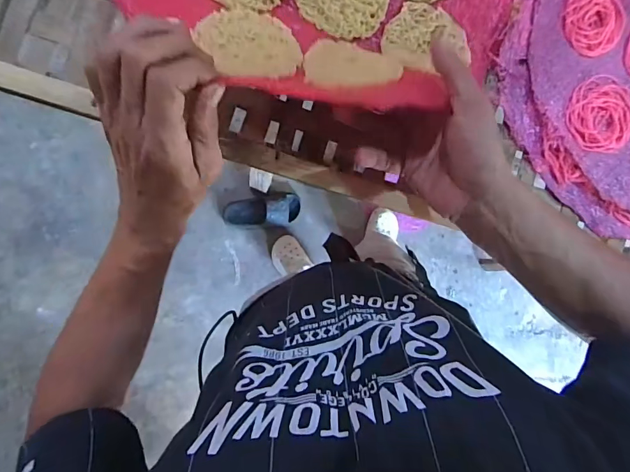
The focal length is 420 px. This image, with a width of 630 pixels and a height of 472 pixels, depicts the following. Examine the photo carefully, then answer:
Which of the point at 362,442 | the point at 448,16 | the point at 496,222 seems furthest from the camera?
the point at 448,16

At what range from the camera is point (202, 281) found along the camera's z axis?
137.5 centimetres

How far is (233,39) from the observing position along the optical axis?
324 mm

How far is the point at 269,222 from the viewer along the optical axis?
1.33m

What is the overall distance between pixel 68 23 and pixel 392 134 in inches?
11.02

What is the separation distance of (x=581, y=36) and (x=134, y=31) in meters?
0.39

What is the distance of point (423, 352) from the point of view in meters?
0.31

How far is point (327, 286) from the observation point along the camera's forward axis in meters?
0.46

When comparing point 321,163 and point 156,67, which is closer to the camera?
point 156,67

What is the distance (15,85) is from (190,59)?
17.3 cm

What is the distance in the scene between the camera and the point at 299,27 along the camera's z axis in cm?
34.7

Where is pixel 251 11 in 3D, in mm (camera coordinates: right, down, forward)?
(-51, -182, 345)

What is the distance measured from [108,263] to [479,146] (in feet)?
0.99

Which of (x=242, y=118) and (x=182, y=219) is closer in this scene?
(x=182, y=219)

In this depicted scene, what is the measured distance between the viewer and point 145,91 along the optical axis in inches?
10.30

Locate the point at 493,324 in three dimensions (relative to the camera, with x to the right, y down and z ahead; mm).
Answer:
(606, 301, 1375)

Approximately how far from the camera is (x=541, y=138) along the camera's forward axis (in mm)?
389

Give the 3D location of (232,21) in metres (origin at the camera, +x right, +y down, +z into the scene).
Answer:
(-0.064, -0.168, 0.334)

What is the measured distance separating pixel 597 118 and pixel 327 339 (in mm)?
338

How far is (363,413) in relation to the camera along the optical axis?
26.7 cm

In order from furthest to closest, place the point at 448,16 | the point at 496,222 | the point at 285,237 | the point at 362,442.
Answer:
1. the point at 285,237
2. the point at 448,16
3. the point at 496,222
4. the point at 362,442

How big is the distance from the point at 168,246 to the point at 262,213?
3.238ft

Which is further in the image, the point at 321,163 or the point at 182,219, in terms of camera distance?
the point at 321,163
